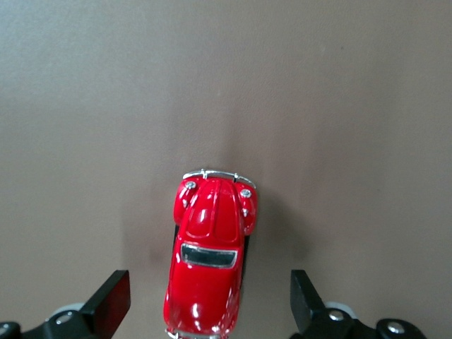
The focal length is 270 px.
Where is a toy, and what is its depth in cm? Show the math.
Pixel: (208, 261)
Edges: (173, 252), (243, 259)
Span in pixels = sqrt((243 - 173)**2 + (259 - 252)**2) = 70 px
Actual span ~ 3.6 cm
Depth = focal length * actual span / span in pixels = 270 * 3.6 / 70 = 13.9 cm
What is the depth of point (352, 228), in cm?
17.9
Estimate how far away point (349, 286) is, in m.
0.186
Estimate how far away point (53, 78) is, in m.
0.160
